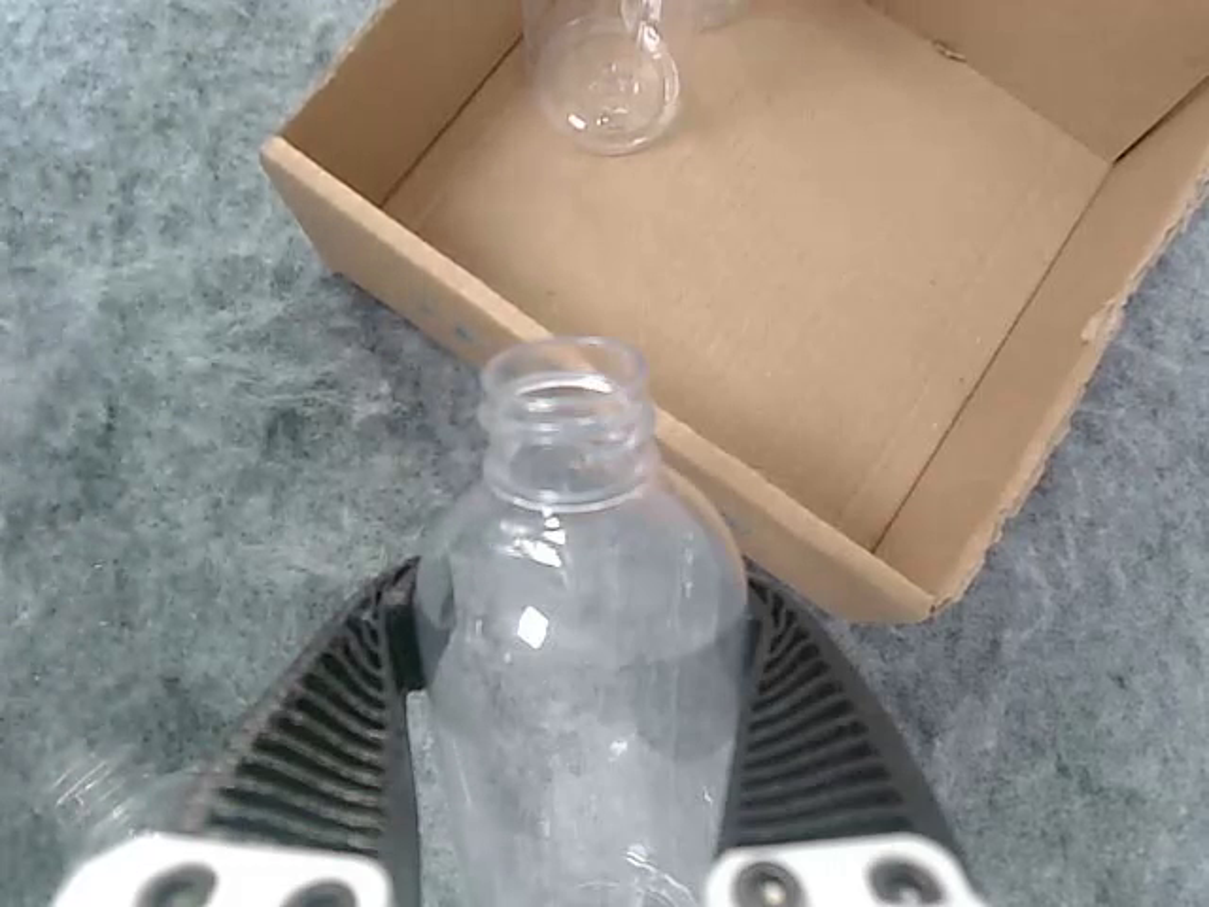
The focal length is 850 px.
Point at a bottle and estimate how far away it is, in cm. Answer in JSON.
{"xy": [580, 615], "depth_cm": 10.8}
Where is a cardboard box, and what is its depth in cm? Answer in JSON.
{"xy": [903, 208], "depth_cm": 23.6}
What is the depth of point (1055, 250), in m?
0.23
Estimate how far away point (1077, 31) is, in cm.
21.8
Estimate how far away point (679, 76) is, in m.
0.24
